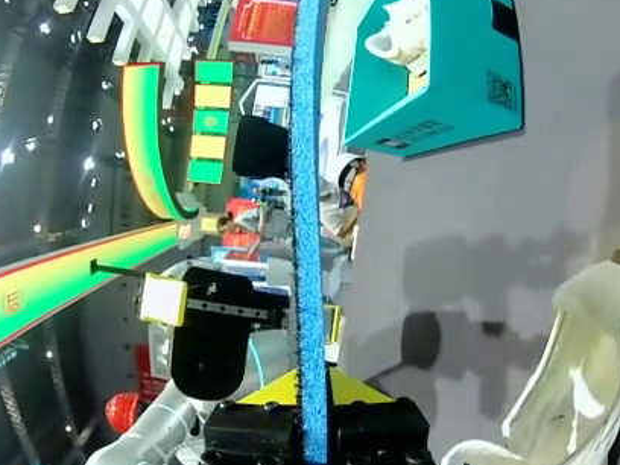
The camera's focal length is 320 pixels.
**Question:** camera to the spot at pixel (187, 73) distance pls
Give it in cm. Answer in a sentence.
**Answer:** Its depth is about 737.5cm.

**Question:** Camera-to-spot at pixel (63, 192) range in cm? Answer in a sentence.
**Answer:** Its depth is about 538.7cm.

**Question:** Distance from camera: which is greater, the spot at pixel (88, 140) or the spot at pixel (420, 72)? Answer in a sentence.
**Answer:** The spot at pixel (88, 140) is farther.

